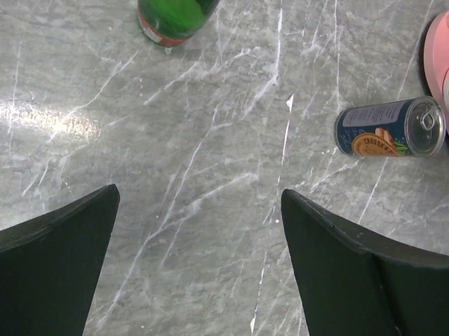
Still short of the green bottle after the jaws advance 0.1 meters straight ahead?
(1) No
(2) Yes
-> (2)
Along the approach vector, what's the offset from the TCP to the can?
(1) 0.668 meters
(2) 0.329 meters
(3) 0.162 meters
(4) 0.080 meters
-> (3)
Which direction, left or right, aligns the end effector with the can?
(1) left
(2) right
-> (2)
State whether the green bottle appears left or right of the gripper.
(1) left
(2) right
-> (1)
